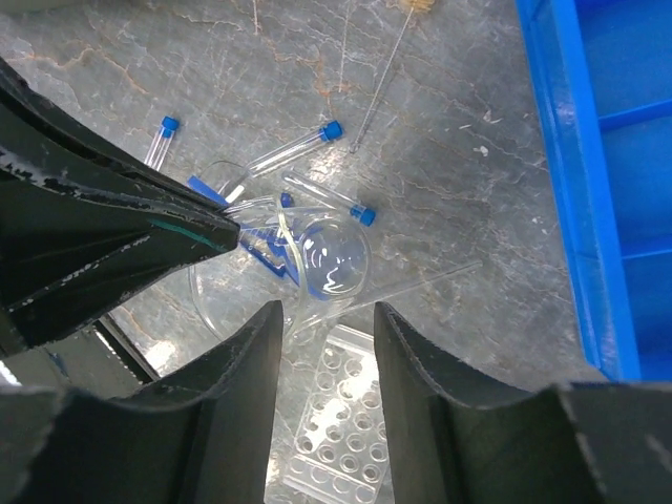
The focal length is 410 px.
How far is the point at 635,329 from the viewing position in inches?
11.44

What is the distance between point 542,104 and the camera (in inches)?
11.37

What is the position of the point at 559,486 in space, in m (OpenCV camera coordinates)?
(0.019, 0.020, 0.035)

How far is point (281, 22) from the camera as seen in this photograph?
0.34 m

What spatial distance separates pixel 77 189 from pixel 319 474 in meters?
0.32

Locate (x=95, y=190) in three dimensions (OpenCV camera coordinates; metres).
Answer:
(-0.063, -0.016, 0.108)

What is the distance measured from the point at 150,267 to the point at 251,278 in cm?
21.7

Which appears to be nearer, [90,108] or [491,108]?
[491,108]

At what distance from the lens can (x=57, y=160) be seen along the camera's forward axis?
100mm

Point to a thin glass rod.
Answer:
(420, 284)

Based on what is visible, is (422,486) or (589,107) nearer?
(422,486)

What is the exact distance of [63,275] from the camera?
12.1 cm

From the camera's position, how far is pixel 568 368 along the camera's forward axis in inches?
12.10

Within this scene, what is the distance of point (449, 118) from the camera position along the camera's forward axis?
0.31 metres

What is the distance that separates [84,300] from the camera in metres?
0.13

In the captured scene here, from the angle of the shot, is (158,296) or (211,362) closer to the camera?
(211,362)

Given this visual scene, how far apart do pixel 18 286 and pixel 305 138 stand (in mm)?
258

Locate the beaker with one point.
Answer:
(334, 257)

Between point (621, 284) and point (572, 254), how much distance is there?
2.81 inches
